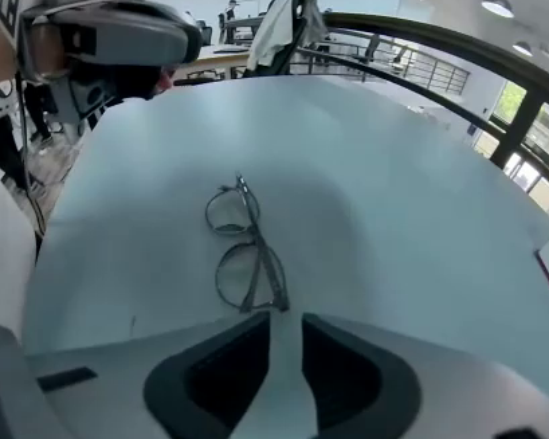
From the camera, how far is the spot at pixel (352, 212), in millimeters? 207
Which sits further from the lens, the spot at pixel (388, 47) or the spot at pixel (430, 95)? spot at pixel (388, 47)
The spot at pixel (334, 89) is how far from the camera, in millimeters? 534
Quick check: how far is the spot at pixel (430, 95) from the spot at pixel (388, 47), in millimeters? 5143
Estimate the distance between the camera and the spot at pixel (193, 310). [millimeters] 143
